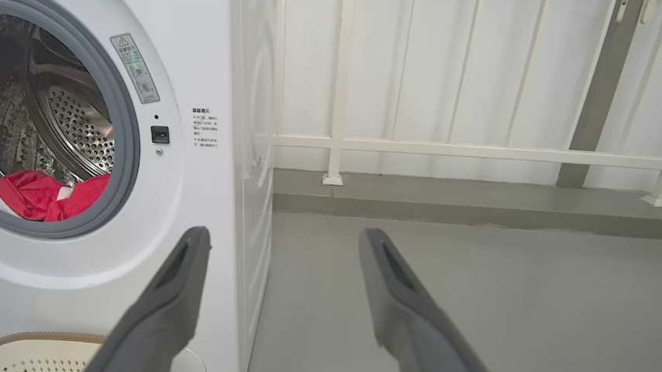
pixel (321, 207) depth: 1.3 m.
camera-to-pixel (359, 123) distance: 1.5 m.
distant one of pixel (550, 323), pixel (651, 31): Pixel (651, 31).
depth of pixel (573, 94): 1.5 m.
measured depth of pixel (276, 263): 1.0 m.
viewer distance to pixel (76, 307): 0.5 m.
